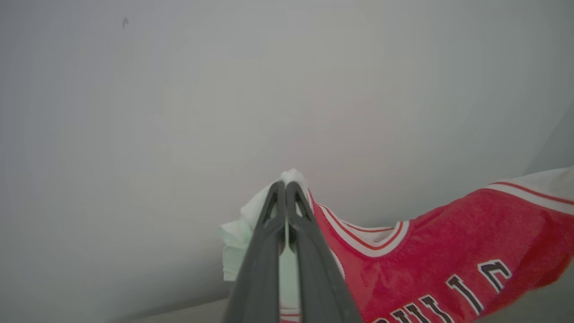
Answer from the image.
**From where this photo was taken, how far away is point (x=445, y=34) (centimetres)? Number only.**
26.5

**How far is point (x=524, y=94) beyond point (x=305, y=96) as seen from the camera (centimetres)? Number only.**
6.4

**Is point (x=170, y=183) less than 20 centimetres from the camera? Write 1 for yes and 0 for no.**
0

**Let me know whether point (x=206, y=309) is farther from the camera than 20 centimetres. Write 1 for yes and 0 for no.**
1

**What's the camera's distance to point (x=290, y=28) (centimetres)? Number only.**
23.4

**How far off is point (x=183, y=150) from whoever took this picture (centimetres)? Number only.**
26.6

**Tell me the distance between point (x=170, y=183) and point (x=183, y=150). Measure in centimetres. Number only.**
6.4

